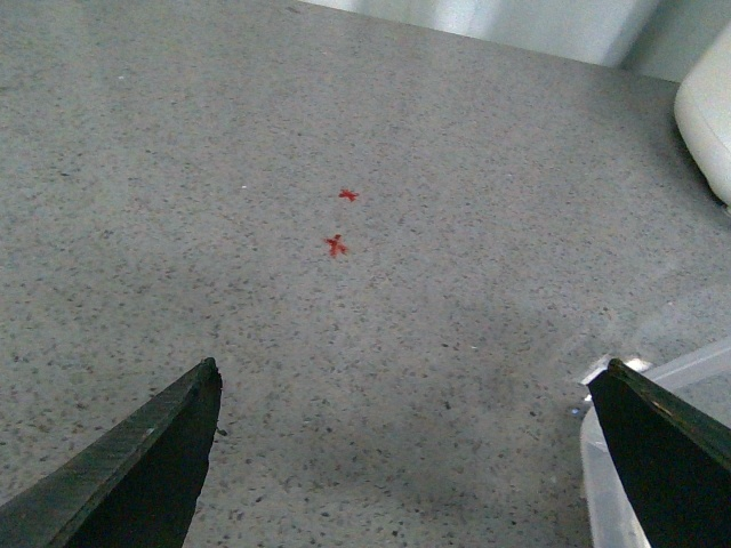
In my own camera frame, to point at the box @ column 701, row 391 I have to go down.
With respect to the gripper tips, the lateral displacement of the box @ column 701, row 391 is 17.8 centimetres right.
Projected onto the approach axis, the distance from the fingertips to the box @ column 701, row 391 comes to 10.8 centimetres.
